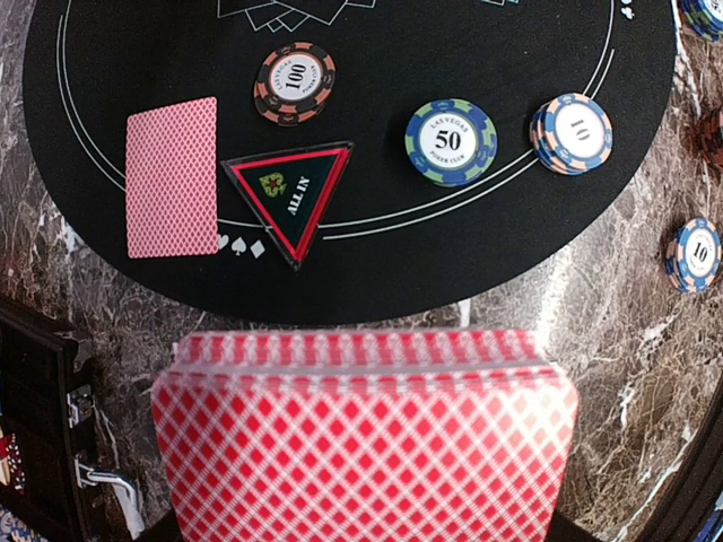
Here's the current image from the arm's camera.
> Point [118, 202] — depth?
204 millimeters.
> Point [493, 185] — depth?
181 millimeters.
> Point [83, 363] — depth?
210 millimeters.
> Point [637, 417] — depth?
186 millimeters.
> Point [210, 198] — depth?
197 millimeters.
> Point [398, 92] — depth?
181 millimeters.
